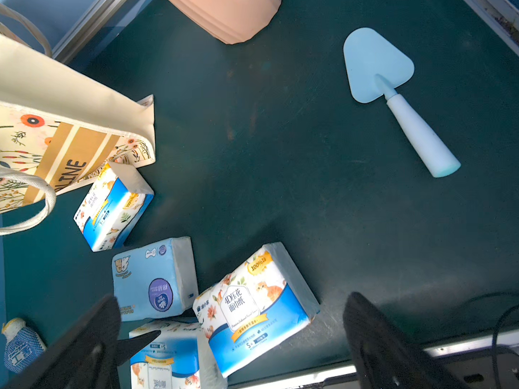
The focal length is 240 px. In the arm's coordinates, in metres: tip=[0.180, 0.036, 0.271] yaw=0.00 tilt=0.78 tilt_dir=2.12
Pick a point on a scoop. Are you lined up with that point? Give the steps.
Scoop: at (399, 97)
Spot straight below the gripper: (317, 248)
Offset right in the image ≈ 0.107 m
Offset up in the image ≈ 0.173 m
Image right, in the arm's axes = (cos(yaw), sin(yaw)) = (cos(0.00), sin(0.00)) = (1.000, 0.000)
Image up, in the arm's axes = (-sin(yaw), cos(yaw)) = (0.000, 1.000)
Move = offset right * image right + offset up * image up = 0.107 * (1.000, 0.000) + 0.173 * (0.000, 1.000) = (0.107, 0.173) m
Goal = tip + move = (0.180, 0.036) + (0.107, 0.173) = (0.287, 0.209) m
Length of the move = sqrt(0.107^2 + 0.173^2) = 0.203 m
Lined up (within 0.02 m)? 0.203 >= 0.02, so no
